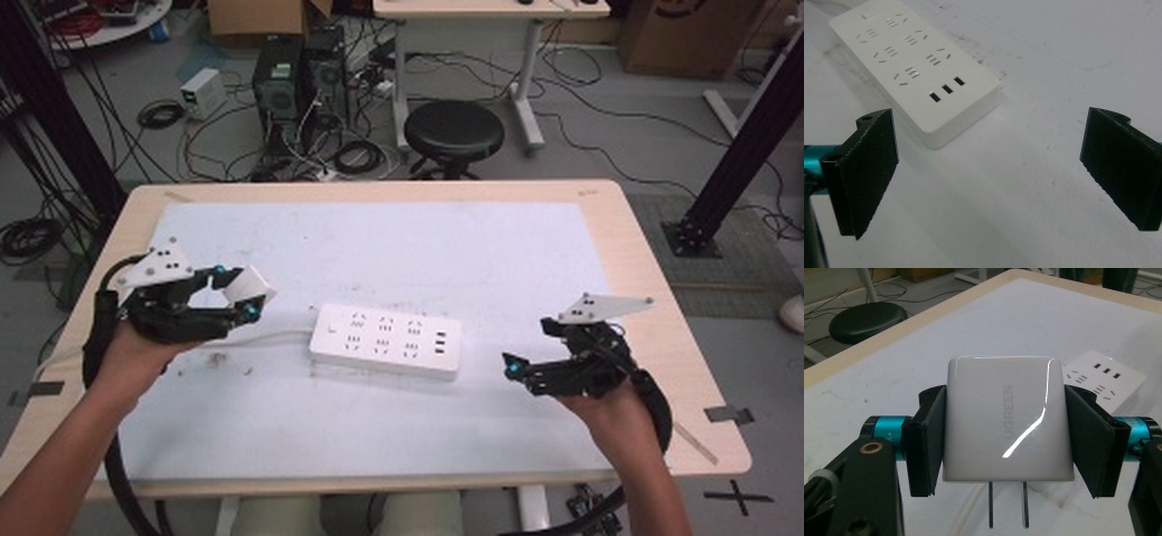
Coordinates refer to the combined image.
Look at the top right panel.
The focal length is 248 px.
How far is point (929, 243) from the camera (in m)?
0.187
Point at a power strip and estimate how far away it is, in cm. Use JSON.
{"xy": [914, 65], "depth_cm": 24.0}
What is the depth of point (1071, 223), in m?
0.187
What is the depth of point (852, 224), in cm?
7.6
